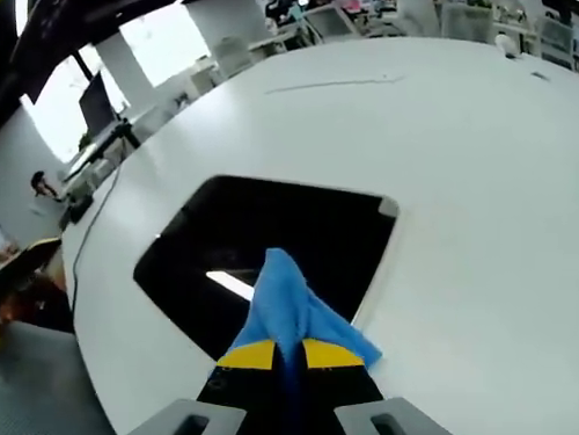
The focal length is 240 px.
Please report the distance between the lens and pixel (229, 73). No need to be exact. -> It's about 297 centimetres away.
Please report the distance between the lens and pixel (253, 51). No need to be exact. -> It's about 315 centimetres away.
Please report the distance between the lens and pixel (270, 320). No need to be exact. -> It's about 11 centimetres away.
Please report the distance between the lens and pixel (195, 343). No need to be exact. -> It's about 14 centimetres away.
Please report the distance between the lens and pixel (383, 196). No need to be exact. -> It's about 18 centimetres away.
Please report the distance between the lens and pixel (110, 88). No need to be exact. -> It's about 326 centimetres away.
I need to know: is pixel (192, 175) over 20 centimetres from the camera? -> Yes
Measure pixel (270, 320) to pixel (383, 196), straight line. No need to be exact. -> It comes to 12 centimetres.
